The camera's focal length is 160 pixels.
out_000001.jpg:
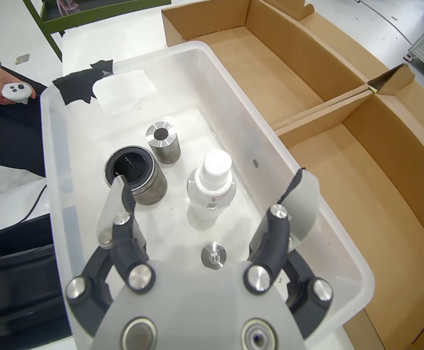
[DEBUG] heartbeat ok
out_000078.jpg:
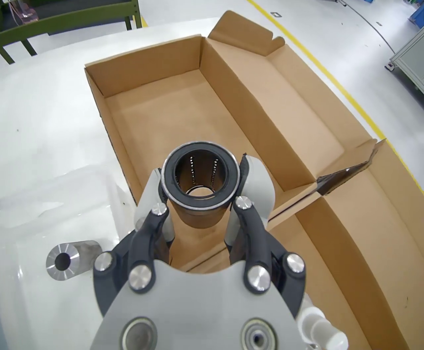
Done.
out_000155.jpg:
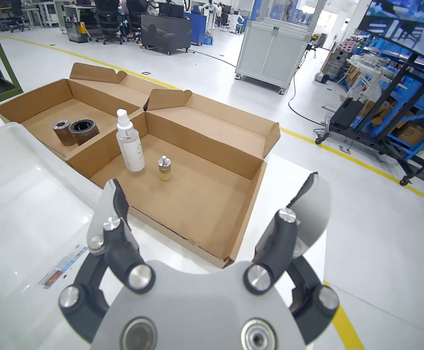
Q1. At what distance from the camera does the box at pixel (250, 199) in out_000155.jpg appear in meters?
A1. 0.277 metres

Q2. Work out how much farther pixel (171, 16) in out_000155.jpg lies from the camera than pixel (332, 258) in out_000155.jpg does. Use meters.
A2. 2.018 metres

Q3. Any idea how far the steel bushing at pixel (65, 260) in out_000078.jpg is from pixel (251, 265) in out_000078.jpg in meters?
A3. 0.208 metres

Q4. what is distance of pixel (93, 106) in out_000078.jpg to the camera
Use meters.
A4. 0.288 metres

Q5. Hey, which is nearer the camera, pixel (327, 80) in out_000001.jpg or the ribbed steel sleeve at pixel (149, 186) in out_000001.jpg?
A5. the ribbed steel sleeve at pixel (149, 186) in out_000001.jpg

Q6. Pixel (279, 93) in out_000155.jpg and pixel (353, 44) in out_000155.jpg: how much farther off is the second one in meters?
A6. 0.413 metres

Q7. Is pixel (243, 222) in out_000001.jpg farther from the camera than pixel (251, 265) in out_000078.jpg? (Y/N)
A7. Y

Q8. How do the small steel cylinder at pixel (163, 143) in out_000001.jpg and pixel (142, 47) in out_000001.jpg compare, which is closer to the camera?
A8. the small steel cylinder at pixel (163, 143) in out_000001.jpg

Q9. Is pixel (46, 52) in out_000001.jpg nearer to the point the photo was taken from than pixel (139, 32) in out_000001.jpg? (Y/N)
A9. N

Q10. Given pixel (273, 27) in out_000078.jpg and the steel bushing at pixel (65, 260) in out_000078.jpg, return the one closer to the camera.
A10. the steel bushing at pixel (65, 260) in out_000078.jpg

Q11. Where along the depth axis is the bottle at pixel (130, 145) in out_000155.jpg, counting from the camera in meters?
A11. 0.300 metres

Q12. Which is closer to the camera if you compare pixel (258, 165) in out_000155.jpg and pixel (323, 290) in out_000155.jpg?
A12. pixel (323, 290) in out_000155.jpg

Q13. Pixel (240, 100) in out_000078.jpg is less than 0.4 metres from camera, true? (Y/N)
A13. Y

